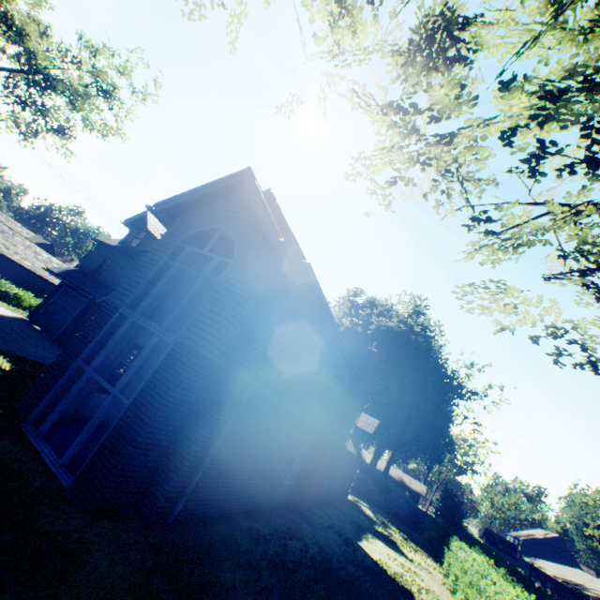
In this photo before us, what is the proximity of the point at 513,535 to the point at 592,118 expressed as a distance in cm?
9220

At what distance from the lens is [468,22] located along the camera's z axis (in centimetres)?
276

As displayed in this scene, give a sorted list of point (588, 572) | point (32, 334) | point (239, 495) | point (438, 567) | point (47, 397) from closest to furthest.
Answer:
point (47, 397)
point (239, 495)
point (32, 334)
point (438, 567)
point (588, 572)

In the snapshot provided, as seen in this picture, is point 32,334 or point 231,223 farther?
point 32,334

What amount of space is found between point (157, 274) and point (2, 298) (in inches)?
1043

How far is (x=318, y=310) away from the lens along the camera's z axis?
10172mm

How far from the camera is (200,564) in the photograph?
603 cm

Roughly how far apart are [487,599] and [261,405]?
37.2ft

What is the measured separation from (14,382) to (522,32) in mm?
13198

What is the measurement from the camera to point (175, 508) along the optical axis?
6918 mm

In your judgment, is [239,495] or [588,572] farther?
[588,572]

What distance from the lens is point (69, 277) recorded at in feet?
63.3

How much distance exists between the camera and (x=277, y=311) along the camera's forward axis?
8227mm

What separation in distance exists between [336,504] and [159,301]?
1886 cm

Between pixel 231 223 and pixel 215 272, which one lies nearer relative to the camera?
pixel 231 223

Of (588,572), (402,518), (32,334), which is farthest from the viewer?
(588,572)

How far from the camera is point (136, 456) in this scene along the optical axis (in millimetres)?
6273

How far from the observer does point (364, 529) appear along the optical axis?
62.3ft

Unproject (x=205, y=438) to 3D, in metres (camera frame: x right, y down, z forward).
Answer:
(-2.25, 3.30, 7.16)

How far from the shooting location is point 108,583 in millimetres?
4527

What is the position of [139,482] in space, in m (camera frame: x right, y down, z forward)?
(-3.52, 3.99, 6.56)

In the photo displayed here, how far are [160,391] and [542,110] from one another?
24.1 feet

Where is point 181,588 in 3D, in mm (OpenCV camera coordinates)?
(-2074, 5041, 5246)
